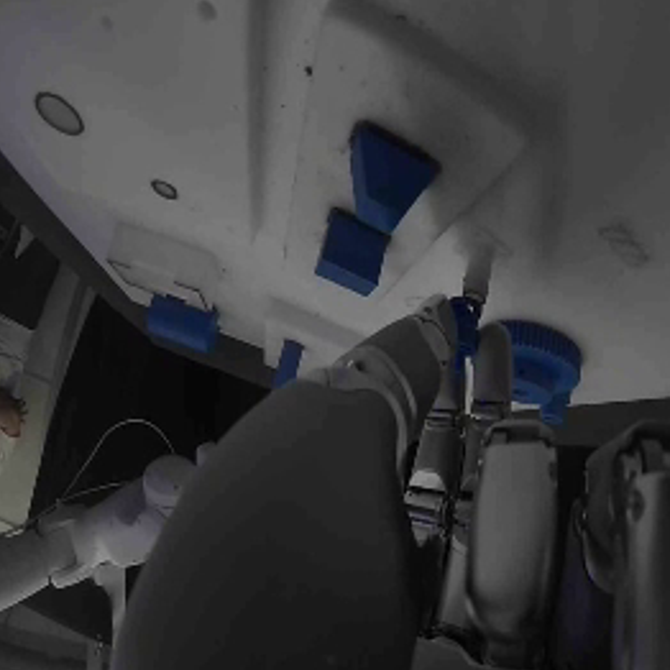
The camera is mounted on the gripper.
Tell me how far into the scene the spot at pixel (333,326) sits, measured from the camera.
0.242 meters, roughly.

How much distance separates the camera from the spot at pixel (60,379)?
About 1.435 meters from the camera.

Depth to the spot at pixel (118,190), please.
That's 0.146 meters.

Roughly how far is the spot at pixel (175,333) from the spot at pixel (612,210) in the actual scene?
About 0.300 meters apart.

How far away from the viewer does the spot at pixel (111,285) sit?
That's 0.367 meters.

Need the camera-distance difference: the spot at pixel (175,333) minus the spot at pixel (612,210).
The spot at pixel (175,333) is farther by 0.206 meters.

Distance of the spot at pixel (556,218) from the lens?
That's 0.094 meters.

